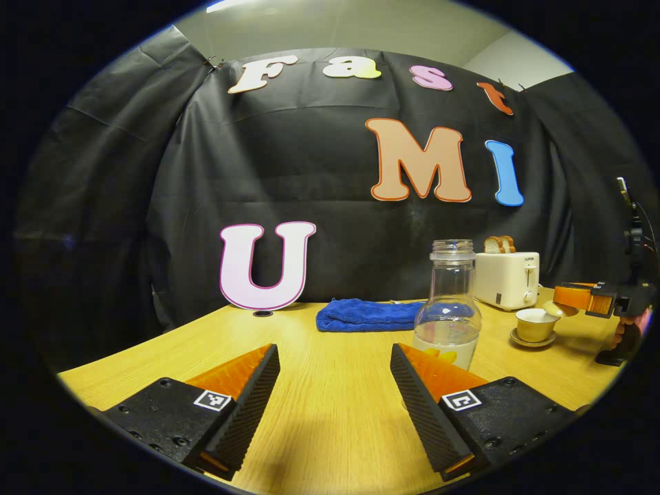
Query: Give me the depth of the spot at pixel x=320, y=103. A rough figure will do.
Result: About 64 centimetres.
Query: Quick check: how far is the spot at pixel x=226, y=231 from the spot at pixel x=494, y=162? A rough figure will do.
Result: About 106 centimetres.
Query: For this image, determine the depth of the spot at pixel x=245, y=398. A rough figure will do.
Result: About 7 centimetres.
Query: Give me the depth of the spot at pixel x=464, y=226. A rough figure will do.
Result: About 65 centimetres.
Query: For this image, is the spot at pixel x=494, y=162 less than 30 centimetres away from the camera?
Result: Nope.
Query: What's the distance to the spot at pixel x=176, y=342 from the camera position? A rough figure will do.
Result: About 31 centimetres.
